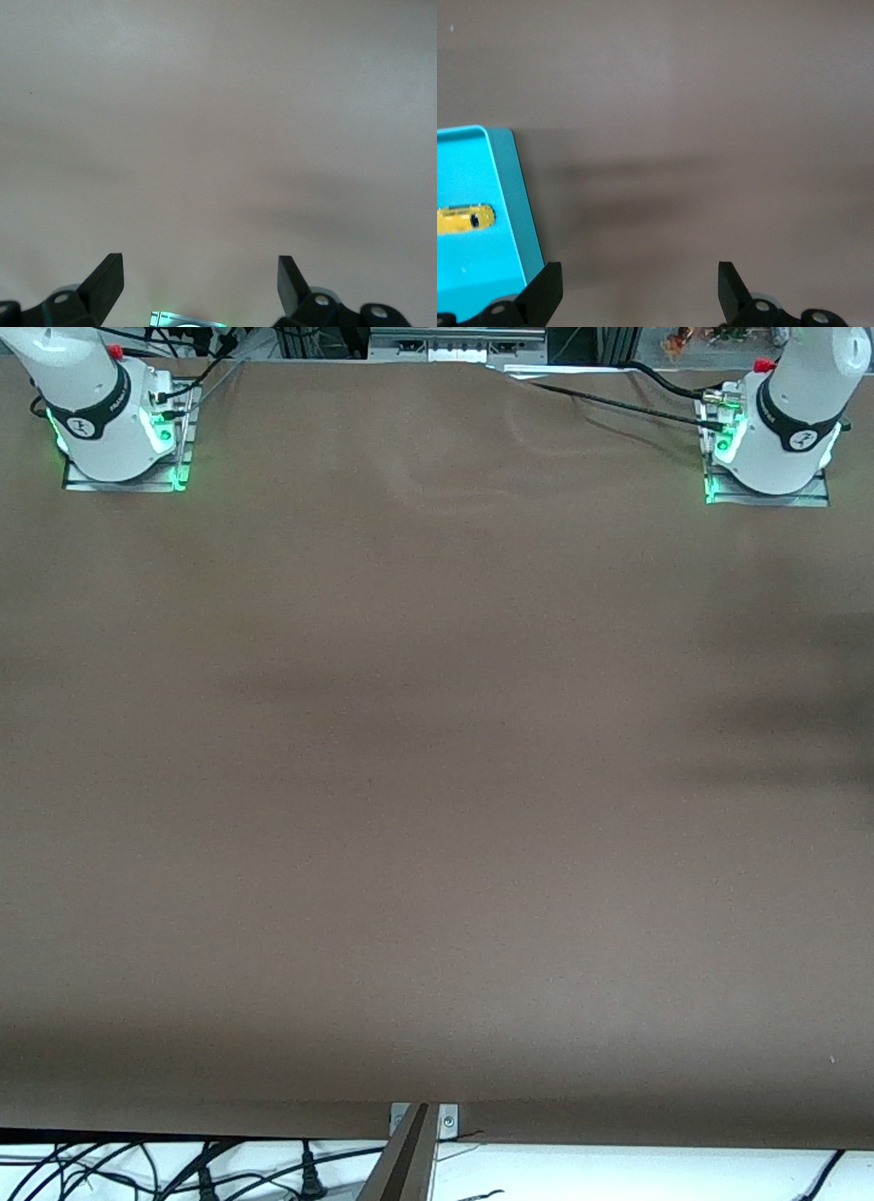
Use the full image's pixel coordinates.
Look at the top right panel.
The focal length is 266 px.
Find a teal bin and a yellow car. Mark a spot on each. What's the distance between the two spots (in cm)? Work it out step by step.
Teal bin: pixel (515, 205), depth ~ 43.7 cm
Yellow car: pixel (464, 219), depth ~ 45.9 cm
Offset in the image plane ~ 10.7 cm
Depth offset = 45.9 - 43.7 = 2.2 cm
Straight-line distance = sqrt(offset in the image plane**2 + depth offset**2) = sqrt(10.7**2 + 2.2**2) = 10.9 cm
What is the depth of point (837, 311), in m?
0.629
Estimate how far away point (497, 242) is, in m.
0.518
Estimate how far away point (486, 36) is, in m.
0.439
